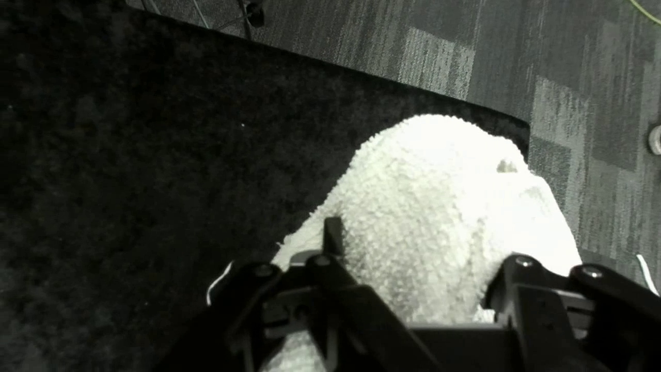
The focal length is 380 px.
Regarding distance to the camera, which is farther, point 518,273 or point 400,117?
point 400,117

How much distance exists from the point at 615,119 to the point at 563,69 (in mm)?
303

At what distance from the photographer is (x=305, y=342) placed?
0.132 metres

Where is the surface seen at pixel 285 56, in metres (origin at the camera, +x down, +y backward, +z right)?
(-0.071, -0.204, -0.025)

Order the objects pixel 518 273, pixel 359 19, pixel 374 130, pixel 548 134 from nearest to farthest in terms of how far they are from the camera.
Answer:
1. pixel 518 273
2. pixel 374 130
3. pixel 359 19
4. pixel 548 134

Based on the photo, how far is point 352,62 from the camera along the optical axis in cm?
122.2

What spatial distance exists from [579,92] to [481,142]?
1.668 m

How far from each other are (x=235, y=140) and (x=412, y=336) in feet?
0.460

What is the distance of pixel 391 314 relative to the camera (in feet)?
0.300

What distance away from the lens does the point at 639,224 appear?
1472 mm

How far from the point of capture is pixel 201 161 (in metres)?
0.187

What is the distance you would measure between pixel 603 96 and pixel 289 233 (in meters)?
1.781

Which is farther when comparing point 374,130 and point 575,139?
point 575,139

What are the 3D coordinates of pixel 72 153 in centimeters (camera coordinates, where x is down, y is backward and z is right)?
(-1.6, -17.5, -11.9)

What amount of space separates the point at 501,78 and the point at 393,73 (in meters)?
0.450

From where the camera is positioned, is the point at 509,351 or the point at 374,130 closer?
the point at 509,351

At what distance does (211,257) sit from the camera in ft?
0.597

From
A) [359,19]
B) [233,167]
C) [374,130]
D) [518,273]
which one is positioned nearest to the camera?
[518,273]

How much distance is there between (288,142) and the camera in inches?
7.80

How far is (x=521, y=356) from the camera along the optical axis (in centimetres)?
8.3

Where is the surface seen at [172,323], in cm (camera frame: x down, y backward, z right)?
(6.2, -17.4, -7.3)

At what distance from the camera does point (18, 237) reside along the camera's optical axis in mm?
165

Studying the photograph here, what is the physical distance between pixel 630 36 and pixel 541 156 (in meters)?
0.712
